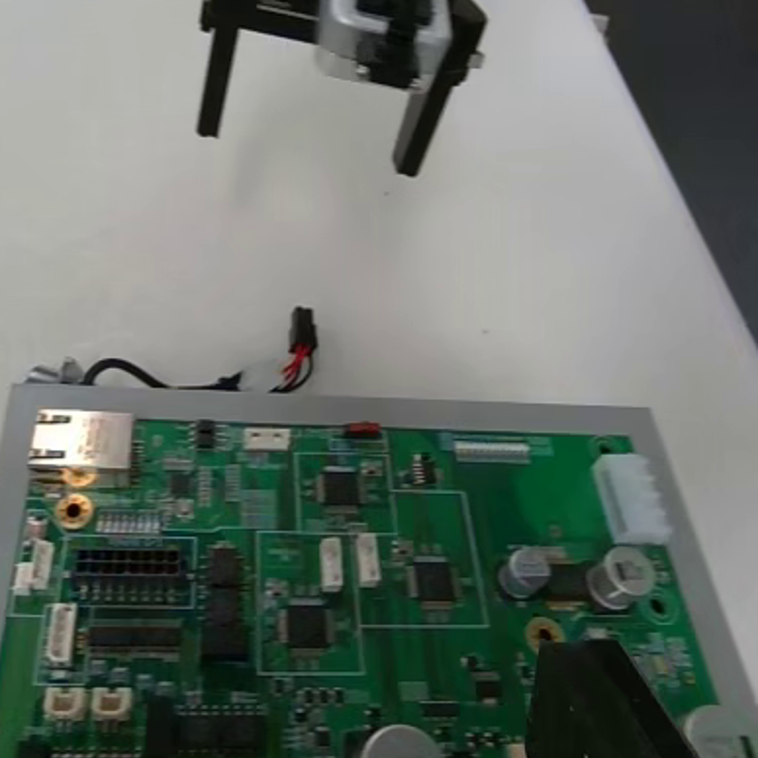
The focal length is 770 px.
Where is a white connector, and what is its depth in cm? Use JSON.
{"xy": [631, 504], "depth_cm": 20.6}
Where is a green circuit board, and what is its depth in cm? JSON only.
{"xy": [198, 651], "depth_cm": 17.7}
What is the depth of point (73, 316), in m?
0.427
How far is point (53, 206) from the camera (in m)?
0.471
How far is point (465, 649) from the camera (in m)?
0.185
